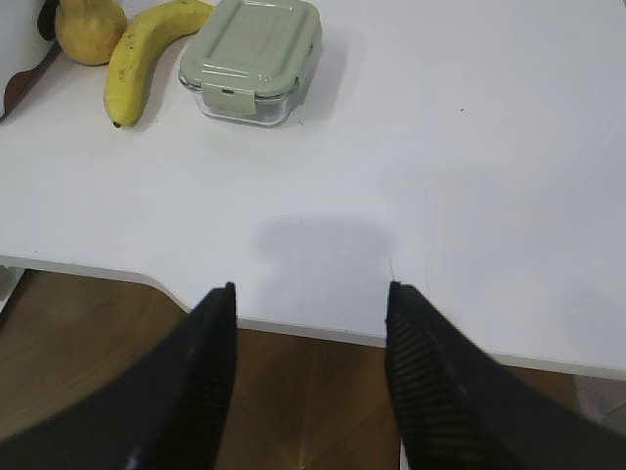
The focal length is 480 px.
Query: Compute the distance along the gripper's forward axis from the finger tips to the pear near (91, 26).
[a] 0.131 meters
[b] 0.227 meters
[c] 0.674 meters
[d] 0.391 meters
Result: [d]
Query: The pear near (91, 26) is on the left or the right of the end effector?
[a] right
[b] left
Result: [b]
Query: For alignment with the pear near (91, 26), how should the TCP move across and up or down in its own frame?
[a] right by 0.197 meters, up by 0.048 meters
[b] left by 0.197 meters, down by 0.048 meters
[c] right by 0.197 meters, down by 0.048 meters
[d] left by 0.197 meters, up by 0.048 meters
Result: [d]
